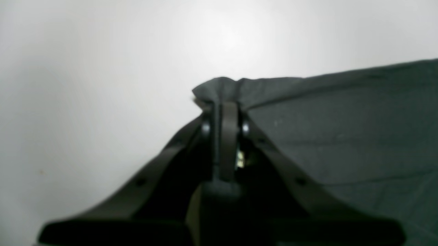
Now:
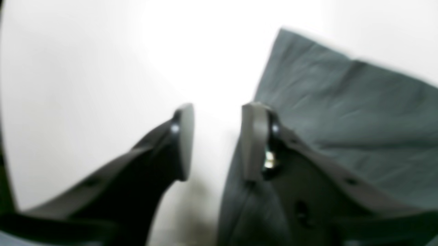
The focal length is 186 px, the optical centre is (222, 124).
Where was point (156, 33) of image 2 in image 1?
[113, 31]
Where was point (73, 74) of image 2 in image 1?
out of view
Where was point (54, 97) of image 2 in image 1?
out of view
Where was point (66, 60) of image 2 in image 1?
out of view
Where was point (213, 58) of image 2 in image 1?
[209, 72]
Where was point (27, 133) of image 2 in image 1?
out of view
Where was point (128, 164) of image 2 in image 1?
on the gripper
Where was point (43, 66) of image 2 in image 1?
out of view
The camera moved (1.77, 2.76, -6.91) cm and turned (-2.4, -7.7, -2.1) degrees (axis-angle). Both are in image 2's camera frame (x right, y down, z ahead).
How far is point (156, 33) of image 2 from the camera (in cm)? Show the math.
In image 1: (113, 31)
Lens distortion: small
Corrected for the turn = (113, 31) rotated by (2.4, 7.7, 2.1) degrees = (146, 24)
Disparity in x = 146 − 156 = -10 px
Pixels from centre = 146 − 222 = -76 px
Depth = (focal length × move right − pixels from centre × move ahead) / disparity = (186 × 1.77 − (-76) × (-6.91)) / (-10) = (329.22 − 525.16) / (-10) = -195.94 / (-10) = 19.6 cm
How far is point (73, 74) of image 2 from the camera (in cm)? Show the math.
In image 1: out of view, so can't triangulate
Estimated depth ≈ 21.4 cm
